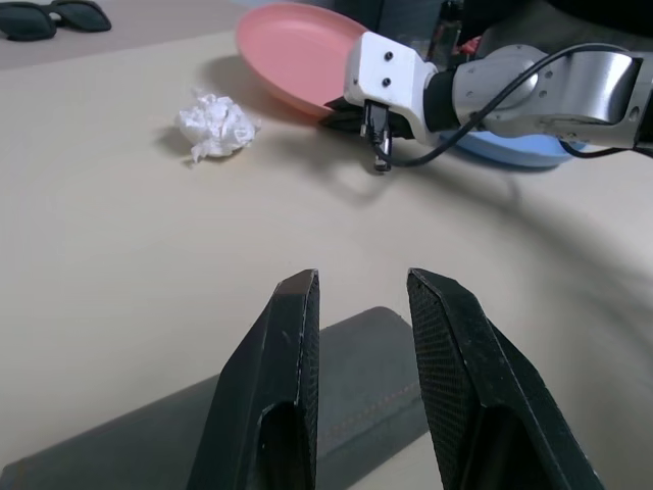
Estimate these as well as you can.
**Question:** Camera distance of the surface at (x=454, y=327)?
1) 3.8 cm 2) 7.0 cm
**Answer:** 2

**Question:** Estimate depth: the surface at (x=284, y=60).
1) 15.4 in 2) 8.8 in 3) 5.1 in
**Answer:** 1

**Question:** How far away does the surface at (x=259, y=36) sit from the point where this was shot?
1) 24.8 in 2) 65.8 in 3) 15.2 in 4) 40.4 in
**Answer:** 3

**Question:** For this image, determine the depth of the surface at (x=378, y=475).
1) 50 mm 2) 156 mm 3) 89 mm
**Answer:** 2

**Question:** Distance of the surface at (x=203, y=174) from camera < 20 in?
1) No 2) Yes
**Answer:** 2

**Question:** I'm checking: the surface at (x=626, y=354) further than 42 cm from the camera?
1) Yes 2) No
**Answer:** 2

